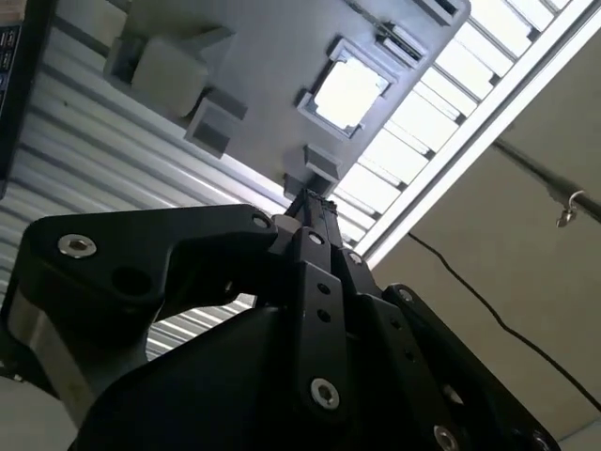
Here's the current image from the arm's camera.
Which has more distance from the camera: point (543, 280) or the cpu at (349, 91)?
point (543, 280)
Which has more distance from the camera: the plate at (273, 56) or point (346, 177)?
point (346, 177)
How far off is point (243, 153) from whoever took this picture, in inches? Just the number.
13.3
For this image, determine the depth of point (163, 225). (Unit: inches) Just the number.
3.4
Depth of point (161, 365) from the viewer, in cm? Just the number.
6.1
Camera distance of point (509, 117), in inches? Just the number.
12.9
